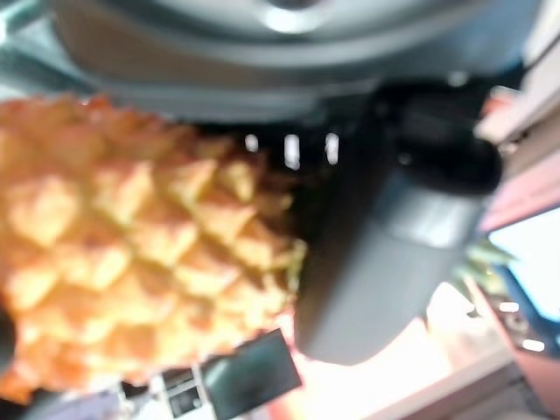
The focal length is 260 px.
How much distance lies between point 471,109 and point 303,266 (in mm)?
61

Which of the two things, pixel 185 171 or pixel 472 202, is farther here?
pixel 185 171

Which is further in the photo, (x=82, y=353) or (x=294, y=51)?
(x=82, y=353)

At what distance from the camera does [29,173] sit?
7.8 centimetres

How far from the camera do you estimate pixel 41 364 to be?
0.290ft

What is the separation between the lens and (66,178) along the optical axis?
0.079 meters

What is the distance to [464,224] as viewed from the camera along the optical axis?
5.5 cm

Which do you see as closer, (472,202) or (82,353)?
(472,202)

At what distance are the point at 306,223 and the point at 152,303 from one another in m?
0.060

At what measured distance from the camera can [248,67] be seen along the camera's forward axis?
50mm

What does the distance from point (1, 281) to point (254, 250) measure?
72mm

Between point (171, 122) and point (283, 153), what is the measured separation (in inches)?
1.73

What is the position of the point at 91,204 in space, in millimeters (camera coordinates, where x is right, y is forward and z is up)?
(-61, 81, 5)

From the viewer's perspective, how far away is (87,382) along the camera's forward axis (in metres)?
0.096

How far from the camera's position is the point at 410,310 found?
72mm

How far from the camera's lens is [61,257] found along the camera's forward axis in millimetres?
78

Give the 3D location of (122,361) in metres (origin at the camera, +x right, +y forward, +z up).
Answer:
(-0.059, 0.092, -0.049)

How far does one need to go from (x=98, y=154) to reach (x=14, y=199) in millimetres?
25

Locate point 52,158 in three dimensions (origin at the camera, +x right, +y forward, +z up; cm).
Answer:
(-7.4, 8.1, 1.9)

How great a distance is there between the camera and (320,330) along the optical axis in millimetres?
82

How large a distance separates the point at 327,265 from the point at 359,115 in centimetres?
3.9
